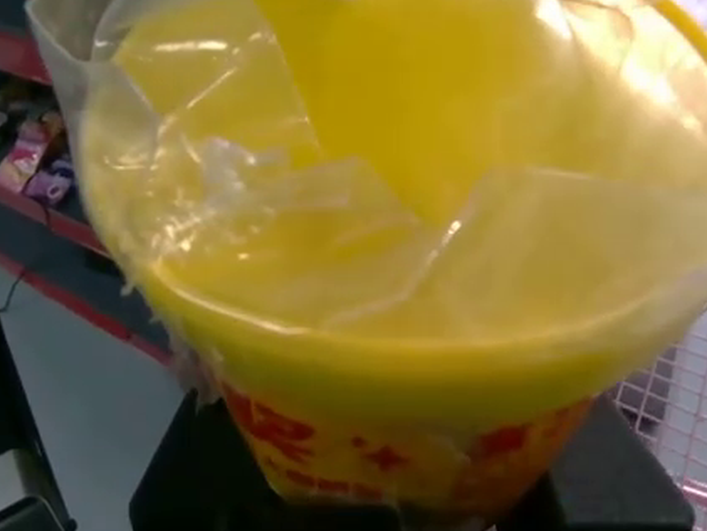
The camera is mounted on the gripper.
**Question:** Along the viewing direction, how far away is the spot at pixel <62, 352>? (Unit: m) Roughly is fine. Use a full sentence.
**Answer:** The estimated depth of the spot at pixel <62, 352> from the camera is 1.4 m.

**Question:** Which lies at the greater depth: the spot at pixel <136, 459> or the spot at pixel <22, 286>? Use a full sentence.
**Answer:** Of the two, the spot at pixel <136, 459> and the spot at pixel <22, 286>, the farther is the spot at pixel <22, 286>.

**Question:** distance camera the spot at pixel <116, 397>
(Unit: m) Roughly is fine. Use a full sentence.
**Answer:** The camera is separated from the spot at pixel <116, 397> by 1.3 m.

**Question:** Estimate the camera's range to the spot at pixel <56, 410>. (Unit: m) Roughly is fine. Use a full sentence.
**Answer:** The range from the camera to the spot at pixel <56, 410> is 1.3 m.

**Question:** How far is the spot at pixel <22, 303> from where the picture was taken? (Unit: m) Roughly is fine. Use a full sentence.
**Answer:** Relative to the camera, the spot at pixel <22, 303> sits at a depth of 1.5 m.

